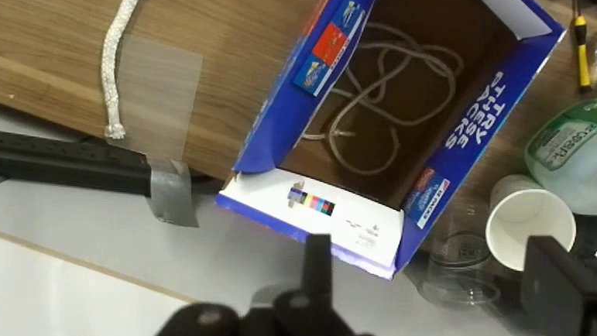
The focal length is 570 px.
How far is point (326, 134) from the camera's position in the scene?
66.9 centimetres

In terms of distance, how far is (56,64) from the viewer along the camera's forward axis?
2.244 ft

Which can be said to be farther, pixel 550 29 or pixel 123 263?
pixel 123 263

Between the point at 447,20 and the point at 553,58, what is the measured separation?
0.130m

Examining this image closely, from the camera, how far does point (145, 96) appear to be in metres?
0.686

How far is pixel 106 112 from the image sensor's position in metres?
0.693

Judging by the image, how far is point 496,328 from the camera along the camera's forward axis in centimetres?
64.8

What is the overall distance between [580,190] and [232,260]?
1.154 feet

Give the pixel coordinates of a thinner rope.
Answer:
(363,97)

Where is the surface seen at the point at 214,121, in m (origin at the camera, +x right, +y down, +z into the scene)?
(-0.100, -0.056, 0.688)

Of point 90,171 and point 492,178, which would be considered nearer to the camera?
point 90,171

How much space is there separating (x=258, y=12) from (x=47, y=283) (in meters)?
0.365

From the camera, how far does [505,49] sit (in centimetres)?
51.2

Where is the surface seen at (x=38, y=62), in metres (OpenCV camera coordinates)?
(-0.303, -0.123, 0.685)

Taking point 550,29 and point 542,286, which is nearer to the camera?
point 542,286

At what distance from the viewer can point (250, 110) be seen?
68.1 centimetres

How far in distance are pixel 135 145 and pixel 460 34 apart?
1.327 feet

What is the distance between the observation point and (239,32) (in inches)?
25.87
